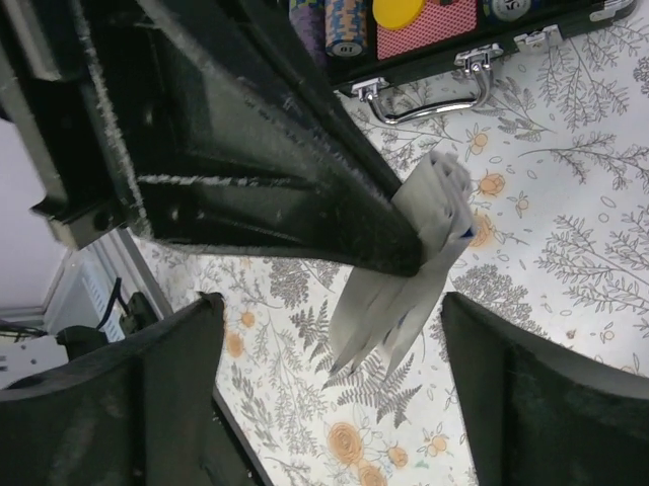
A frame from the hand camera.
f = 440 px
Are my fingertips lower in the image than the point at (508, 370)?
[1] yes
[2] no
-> [2] no
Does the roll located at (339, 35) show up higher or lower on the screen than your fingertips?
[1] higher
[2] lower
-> [1] higher
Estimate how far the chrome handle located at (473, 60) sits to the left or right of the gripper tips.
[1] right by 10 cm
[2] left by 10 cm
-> [1] right by 10 cm
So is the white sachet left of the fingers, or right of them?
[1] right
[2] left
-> [1] right
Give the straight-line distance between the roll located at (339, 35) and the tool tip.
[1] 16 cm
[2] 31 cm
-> [2] 31 cm
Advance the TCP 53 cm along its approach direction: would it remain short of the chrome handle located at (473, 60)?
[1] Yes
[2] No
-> [2] No
